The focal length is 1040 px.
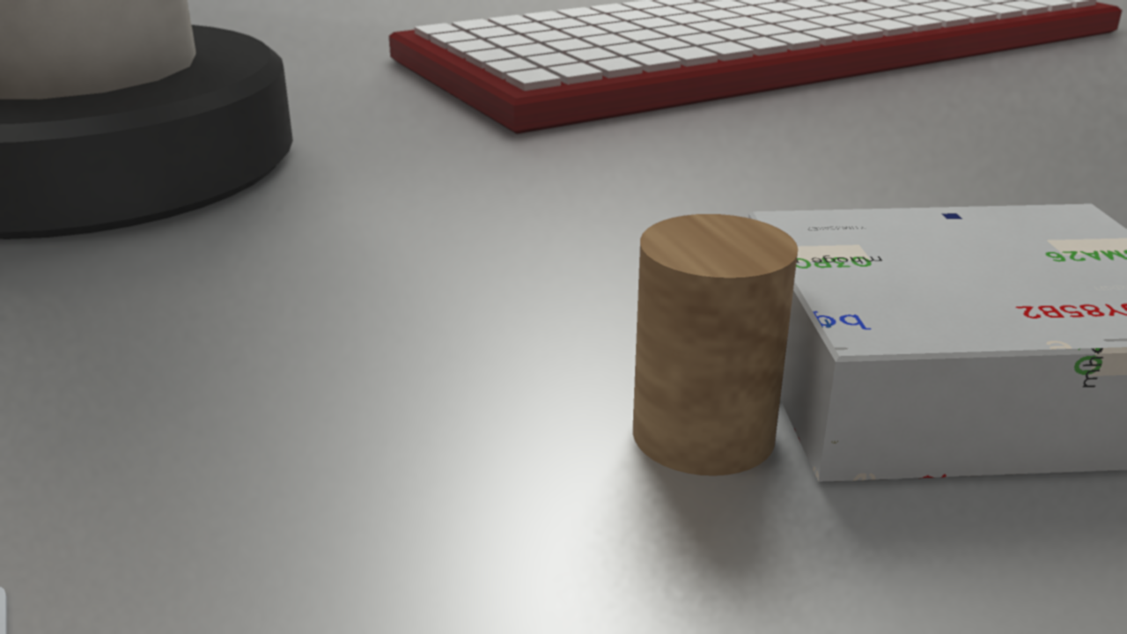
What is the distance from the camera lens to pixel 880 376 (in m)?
0.19

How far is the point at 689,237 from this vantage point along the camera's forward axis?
7.97 inches

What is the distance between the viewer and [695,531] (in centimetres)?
19.2

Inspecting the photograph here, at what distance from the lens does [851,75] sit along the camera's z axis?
0.47 meters

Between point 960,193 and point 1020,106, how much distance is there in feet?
0.38

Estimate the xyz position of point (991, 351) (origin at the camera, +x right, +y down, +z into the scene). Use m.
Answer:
(0.080, 0.006, 0.193)

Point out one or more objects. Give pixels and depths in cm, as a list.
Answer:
- box [957, 341]: 19.7 cm
- cylinder [711, 341]: 19.3 cm

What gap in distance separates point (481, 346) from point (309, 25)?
0.37 m

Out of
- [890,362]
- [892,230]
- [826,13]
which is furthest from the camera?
[826,13]

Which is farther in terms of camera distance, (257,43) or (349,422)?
(257,43)

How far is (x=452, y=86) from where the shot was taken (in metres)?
0.44

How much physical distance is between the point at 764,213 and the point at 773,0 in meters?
0.33

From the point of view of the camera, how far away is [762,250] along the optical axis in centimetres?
19.7

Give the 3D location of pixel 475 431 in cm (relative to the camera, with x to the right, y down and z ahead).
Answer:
(-1.9, 2.4, 22.0)

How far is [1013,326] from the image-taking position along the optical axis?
20.2cm

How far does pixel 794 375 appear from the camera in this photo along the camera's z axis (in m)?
0.22

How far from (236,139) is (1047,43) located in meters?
0.41

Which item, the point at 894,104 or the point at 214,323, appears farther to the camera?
the point at 894,104
